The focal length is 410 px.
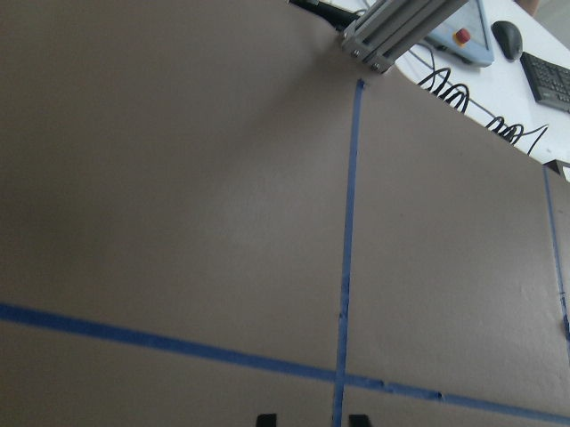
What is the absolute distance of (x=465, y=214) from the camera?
53.3 centimetres

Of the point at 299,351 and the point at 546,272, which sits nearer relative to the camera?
the point at 299,351

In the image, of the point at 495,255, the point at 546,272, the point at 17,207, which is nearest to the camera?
the point at 17,207

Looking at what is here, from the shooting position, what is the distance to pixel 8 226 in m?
0.267

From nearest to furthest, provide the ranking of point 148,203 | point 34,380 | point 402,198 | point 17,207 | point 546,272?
point 34,380 → point 17,207 → point 148,203 → point 402,198 → point 546,272

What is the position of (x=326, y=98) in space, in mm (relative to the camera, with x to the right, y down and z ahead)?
(46, -132, 463)

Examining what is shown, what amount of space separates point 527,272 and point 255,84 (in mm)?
448

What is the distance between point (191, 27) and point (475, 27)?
75.5 centimetres

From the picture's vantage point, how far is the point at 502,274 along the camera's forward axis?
1.760 feet

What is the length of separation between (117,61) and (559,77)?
1.170 meters

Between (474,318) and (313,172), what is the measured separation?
0.258 meters

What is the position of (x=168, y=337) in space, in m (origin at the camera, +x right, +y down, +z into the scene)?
(-0.083, 0.087, 0.295)

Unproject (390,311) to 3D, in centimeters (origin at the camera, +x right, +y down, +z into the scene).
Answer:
(10.5, 9.6, 41.3)

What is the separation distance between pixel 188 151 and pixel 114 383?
18.5 cm

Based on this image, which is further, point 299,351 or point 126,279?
point 299,351

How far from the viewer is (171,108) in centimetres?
35.6

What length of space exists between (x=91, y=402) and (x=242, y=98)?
0.282 metres

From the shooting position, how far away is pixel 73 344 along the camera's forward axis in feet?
0.868

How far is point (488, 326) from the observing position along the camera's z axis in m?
0.488

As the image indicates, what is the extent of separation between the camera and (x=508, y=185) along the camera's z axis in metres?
0.614

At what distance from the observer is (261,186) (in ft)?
1.241

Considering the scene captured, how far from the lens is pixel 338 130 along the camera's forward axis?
1.500 feet

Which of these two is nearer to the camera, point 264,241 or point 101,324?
point 101,324
